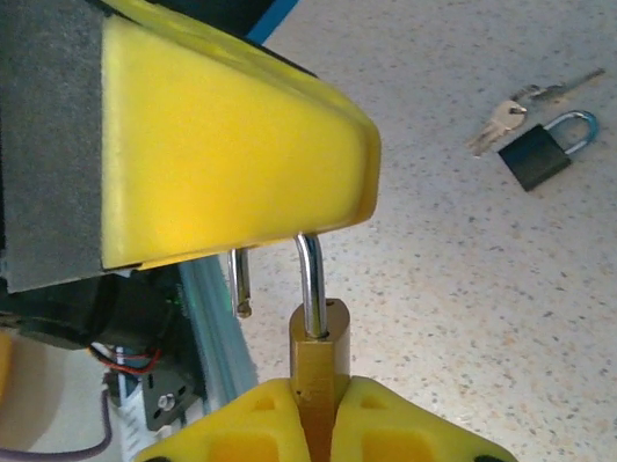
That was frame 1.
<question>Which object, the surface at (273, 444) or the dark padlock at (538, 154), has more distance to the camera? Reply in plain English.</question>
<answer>Given the surface at (273, 444) and the dark padlock at (538, 154), the farther one from the lens is the dark padlock at (538, 154).</answer>
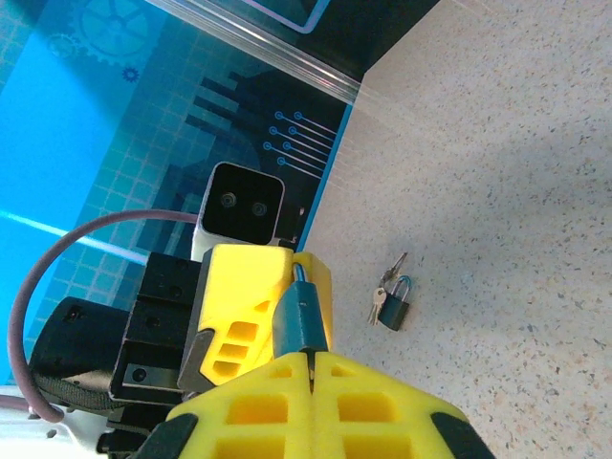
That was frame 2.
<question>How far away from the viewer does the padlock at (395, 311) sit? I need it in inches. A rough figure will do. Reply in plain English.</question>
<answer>The padlock at (395, 311) sits 14 inches from the camera.</answer>
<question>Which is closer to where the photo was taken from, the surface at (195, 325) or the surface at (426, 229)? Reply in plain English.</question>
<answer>For the surface at (195, 325) versus the surface at (426, 229), closer to the camera is the surface at (195, 325).</answer>
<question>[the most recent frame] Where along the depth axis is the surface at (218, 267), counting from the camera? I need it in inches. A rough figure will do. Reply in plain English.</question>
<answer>The z-distance from the camera to the surface at (218, 267) is 5 inches.</answer>
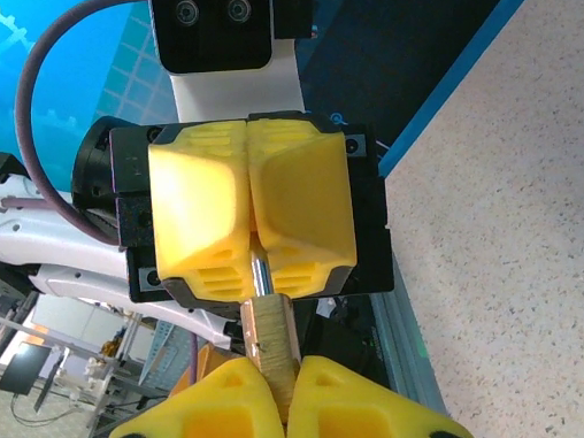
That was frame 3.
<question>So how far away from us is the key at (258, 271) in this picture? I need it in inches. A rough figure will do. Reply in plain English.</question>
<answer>From where the picture was taken, the key at (258, 271) is about 4 inches away.</answer>
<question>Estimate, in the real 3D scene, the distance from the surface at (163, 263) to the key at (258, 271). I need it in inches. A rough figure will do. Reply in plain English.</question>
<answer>The actual distance between the surface at (163, 263) and the key at (258, 271) is close to 1 inch.</answer>
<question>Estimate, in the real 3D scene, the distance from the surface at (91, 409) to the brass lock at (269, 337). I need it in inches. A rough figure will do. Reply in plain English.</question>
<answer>Going straight from the surface at (91, 409) to the brass lock at (269, 337) covers 136 inches.</answer>
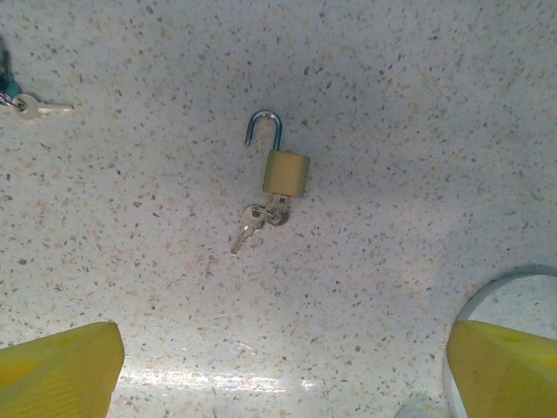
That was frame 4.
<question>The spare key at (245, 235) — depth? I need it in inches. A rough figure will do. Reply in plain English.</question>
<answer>In this image, the depth of the spare key at (245, 235) is roughly 8 inches.</answer>
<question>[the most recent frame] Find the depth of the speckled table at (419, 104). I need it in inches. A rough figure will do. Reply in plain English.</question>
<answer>The photo places the speckled table at (419, 104) at a depth of 9 inches.</answer>
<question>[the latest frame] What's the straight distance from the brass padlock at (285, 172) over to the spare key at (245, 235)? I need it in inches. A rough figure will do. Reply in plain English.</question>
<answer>The actual distance between the brass padlock at (285, 172) and the spare key at (245, 235) is close to 2 inches.</answer>
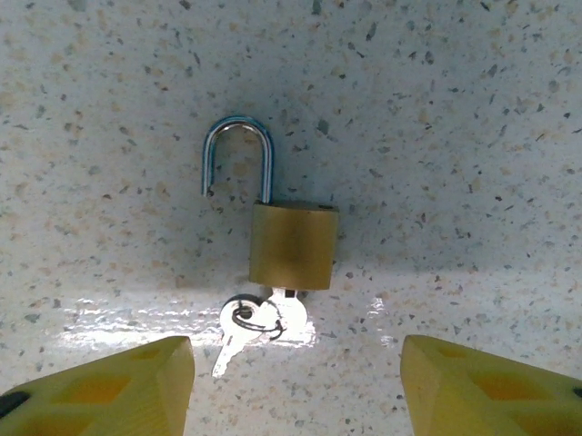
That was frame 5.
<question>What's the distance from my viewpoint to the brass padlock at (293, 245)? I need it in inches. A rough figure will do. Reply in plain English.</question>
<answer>Seen from the camera, the brass padlock at (293, 245) lies at a depth of 4 inches.</answer>
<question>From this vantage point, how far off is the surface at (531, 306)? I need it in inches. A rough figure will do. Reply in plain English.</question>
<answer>The surface at (531, 306) appears at a camera distance of 5 inches.</answer>
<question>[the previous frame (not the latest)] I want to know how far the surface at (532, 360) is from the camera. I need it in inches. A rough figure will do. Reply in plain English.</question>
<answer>From where the picture was taken, the surface at (532, 360) is about 3 inches away.</answer>
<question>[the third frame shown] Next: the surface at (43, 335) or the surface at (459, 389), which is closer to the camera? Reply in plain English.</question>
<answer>Of the surface at (43, 335) and the surface at (459, 389), the shallower in depth is the surface at (459, 389).</answer>
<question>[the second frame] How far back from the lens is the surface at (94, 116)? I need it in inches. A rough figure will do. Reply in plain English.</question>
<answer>The range from the camera to the surface at (94, 116) is 27 inches.</answer>
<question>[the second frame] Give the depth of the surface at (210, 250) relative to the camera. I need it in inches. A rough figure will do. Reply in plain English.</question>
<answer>The depth of the surface at (210, 250) is 6 inches.</answer>
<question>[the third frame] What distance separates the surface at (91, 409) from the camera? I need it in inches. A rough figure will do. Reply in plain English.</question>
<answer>The z-distance from the camera to the surface at (91, 409) is 118 inches.</answer>
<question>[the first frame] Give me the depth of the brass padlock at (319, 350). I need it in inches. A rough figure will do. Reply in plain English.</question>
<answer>Relative to the camera, the brass padlock at (319, 350) sits at a depth of 3 inches.</answer>
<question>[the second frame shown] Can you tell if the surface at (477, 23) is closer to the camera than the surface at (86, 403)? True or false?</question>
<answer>false</answer>
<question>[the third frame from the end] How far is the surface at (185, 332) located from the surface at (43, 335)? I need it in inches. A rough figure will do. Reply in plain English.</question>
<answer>The straight-line distance between the surface at (185, 332) and the surface at (43, 335) is 116 inches.</answer>
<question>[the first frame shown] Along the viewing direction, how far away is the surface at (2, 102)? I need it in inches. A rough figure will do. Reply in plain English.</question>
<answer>The surface at (2, 102) appears at a camera distance of 3 inches.</answer>
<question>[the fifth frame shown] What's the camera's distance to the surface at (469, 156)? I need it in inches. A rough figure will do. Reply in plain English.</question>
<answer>Relative to the camera, the surface at (469, 156) sits at a depth of 4 inches.</answer>
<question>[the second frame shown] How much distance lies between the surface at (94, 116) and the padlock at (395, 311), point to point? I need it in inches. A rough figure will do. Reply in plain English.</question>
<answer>The straight-line distance between the surface at (94, 116) and the padlock at (395, 311) is 26 inches.</answer>
